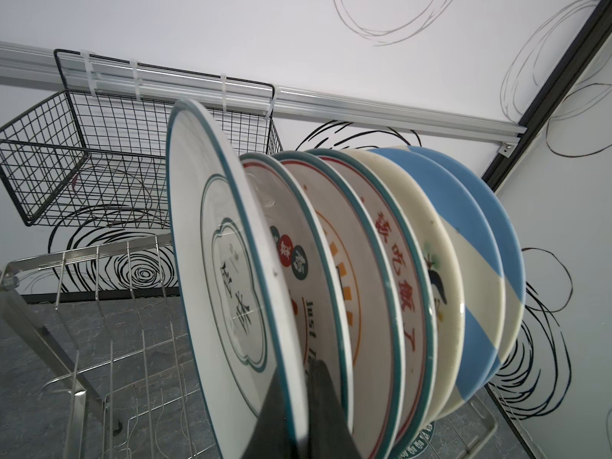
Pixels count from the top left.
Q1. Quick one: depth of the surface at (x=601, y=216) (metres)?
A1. ~0.447 m

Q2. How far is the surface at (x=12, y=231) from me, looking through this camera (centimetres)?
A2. ~44.9 cm

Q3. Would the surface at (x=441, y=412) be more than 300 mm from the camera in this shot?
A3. nope

